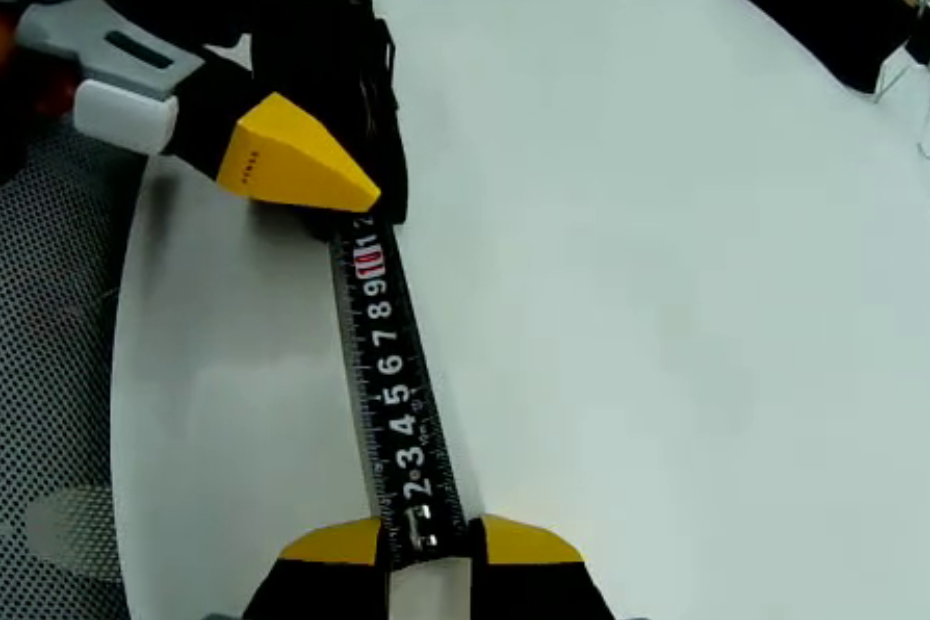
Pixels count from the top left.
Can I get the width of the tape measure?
About 2.3 centimetres, judging by the image.
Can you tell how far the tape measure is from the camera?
It's 11.9 centimetres away.
